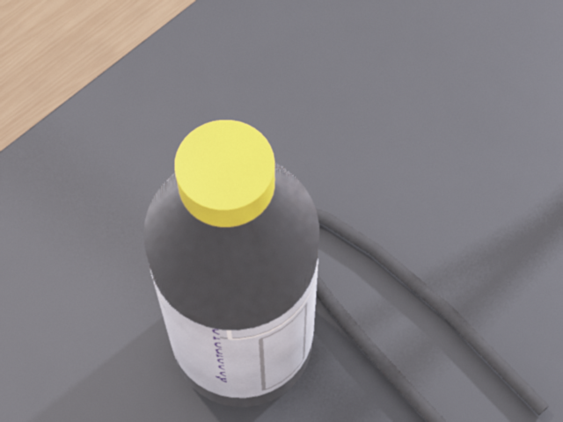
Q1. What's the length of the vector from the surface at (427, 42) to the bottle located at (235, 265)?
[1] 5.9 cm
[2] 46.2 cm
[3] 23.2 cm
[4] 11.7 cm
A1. [3] 23.2 cm

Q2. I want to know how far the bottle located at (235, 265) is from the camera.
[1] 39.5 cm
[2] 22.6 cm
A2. [1] 39.5 cm

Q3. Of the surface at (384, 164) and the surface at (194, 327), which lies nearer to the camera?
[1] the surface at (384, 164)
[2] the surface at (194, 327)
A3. [2] the surface at (194, 327)

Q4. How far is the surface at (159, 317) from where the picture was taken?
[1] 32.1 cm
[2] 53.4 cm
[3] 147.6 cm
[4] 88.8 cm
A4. [2] 53.4 cm

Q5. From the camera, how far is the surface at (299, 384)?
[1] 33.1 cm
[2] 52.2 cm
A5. [2] 52.2 cm

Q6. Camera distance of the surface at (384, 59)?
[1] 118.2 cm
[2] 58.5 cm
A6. [2] 58.5 cm

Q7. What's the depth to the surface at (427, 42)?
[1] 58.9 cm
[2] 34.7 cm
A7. [1] 58.9 cm

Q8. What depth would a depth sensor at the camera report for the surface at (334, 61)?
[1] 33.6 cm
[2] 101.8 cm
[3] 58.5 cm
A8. [3] 58.5 cm

